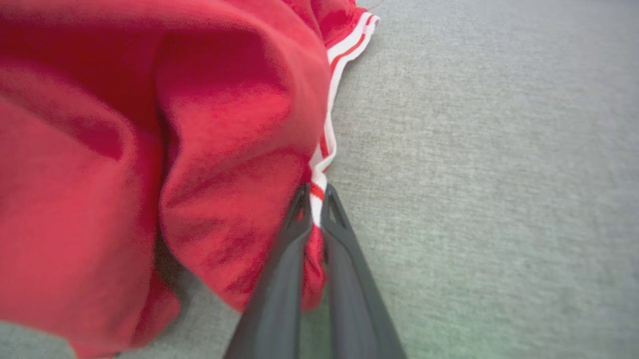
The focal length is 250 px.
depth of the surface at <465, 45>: 0.155 m
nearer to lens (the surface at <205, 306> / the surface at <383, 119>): the surface at <205, 306>
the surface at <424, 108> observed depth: 0.123 m
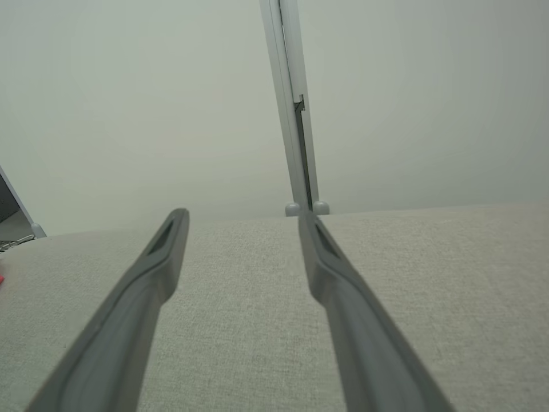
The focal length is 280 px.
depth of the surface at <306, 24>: 0.531 m
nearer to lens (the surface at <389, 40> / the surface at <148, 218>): the surface at <389, 40>
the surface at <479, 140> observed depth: 0.585 m
